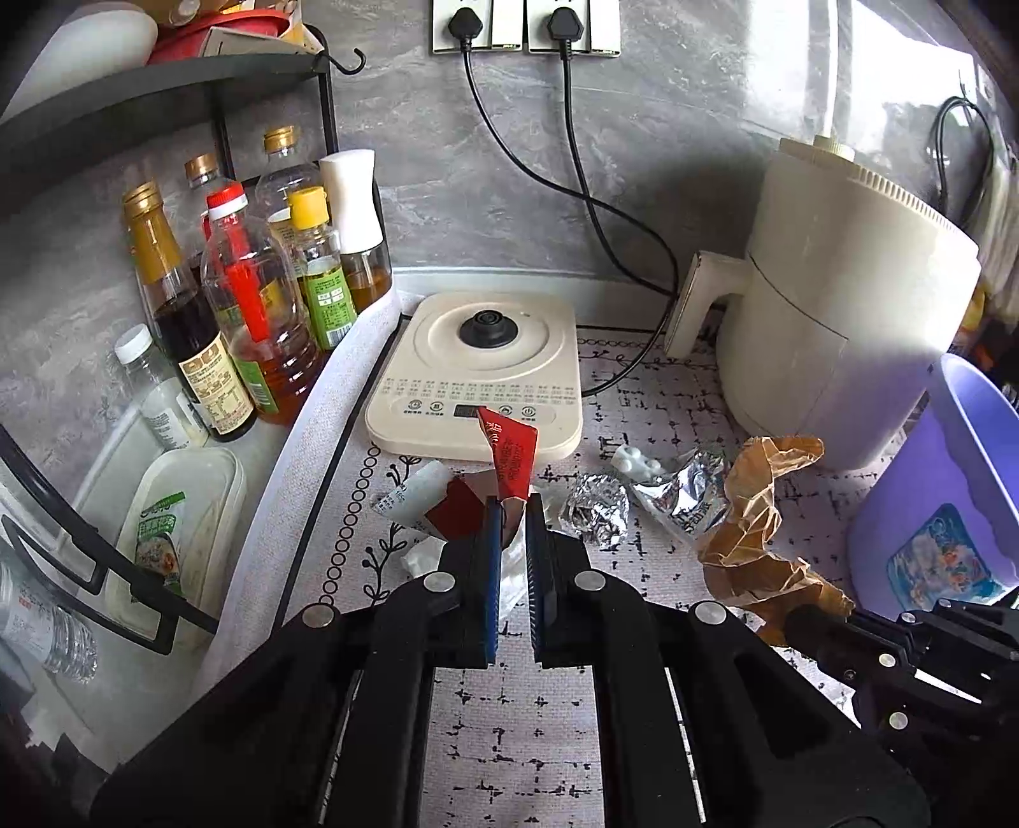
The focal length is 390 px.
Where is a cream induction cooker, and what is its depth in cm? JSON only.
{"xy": [477, 374], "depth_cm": 33.3}
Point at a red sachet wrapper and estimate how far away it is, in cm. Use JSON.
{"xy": [512, 456], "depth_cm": 12.7}
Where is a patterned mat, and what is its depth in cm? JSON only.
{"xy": [509, 731], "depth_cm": 16.1}
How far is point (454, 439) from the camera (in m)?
0.280
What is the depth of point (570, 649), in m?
0.067
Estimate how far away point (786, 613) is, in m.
0.105
